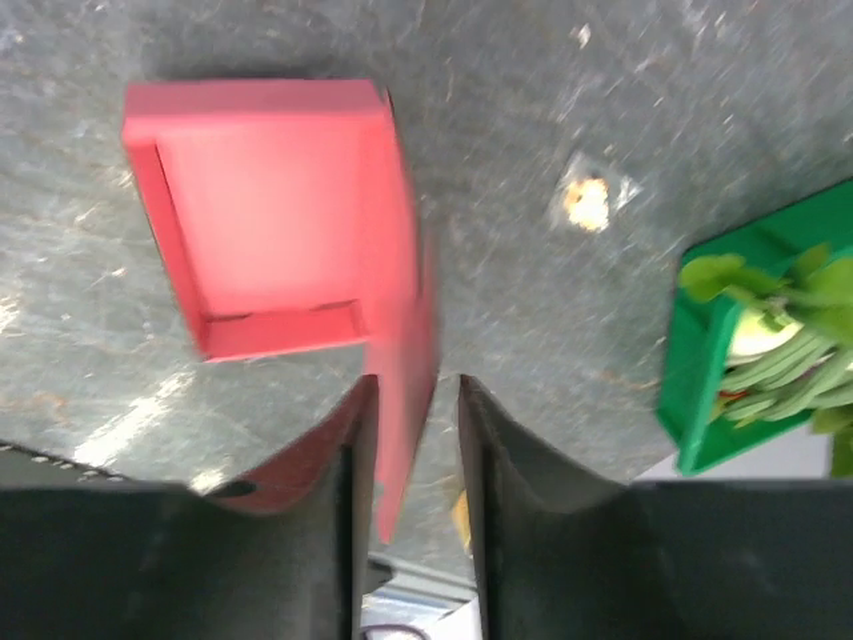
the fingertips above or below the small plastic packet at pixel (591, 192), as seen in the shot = below
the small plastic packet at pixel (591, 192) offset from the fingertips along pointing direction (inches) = 6.1
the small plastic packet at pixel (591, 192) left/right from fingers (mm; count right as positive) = +96
